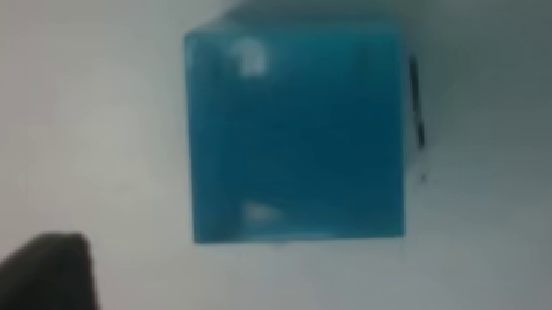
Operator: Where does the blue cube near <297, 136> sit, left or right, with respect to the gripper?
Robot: Confirmed: left.
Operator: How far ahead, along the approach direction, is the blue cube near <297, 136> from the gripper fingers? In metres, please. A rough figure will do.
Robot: About 0.04 metres, forward only.
